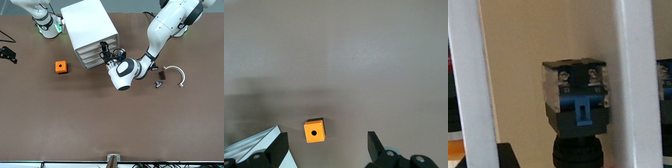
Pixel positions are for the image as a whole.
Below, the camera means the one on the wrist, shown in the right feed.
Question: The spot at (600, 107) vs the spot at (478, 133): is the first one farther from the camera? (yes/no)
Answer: Yes

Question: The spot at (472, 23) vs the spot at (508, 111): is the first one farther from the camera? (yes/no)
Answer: No

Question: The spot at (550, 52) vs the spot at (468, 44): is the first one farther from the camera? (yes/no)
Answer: Yes

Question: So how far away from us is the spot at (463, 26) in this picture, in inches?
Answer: Approximately 4.6 inches

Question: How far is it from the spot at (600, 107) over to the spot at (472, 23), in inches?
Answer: Approximately 3.8 inches

